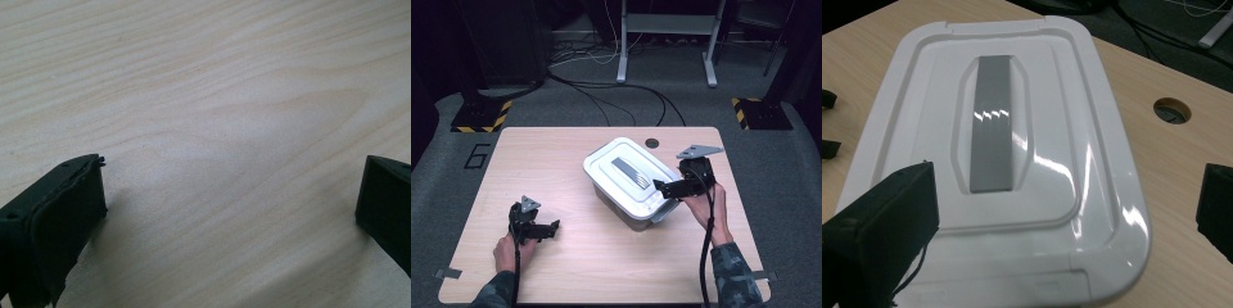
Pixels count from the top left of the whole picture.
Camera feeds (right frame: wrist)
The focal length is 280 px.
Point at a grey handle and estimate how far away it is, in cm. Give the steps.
Pixel: (990, 122)
Opposite edges: (972, 124), (1011, 124)
Apparent size = 1011 - 972 = 39 px
Physical size ~ 2.7 cm
Depth = focal length * physical size / apparent size = 280 * 2.7 / 39 = 19.4 cm
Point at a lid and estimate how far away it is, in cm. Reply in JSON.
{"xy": [923, 96], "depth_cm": 21.4}
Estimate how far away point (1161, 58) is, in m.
1.450
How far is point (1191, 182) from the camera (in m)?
0.310
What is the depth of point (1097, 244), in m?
0.149
